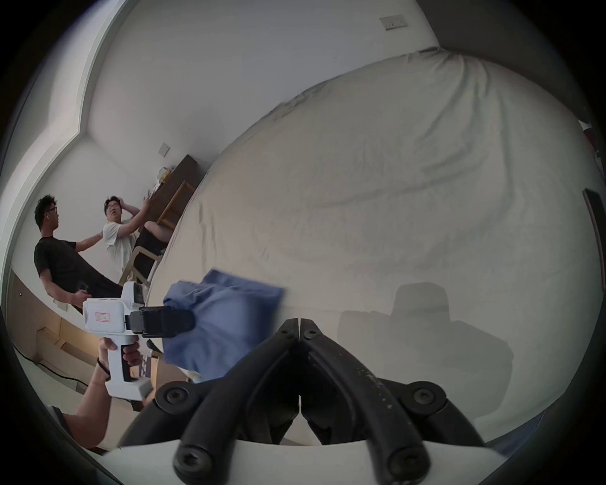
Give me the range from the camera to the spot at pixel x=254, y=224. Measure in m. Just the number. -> 0.366
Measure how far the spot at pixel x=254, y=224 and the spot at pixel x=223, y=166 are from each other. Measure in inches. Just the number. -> 30.5
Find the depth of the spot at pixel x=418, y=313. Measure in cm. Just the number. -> 13.6
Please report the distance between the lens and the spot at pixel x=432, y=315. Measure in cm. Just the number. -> 12.6
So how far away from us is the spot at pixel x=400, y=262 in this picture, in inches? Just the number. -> 6.7
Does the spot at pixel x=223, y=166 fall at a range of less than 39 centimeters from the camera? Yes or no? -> no
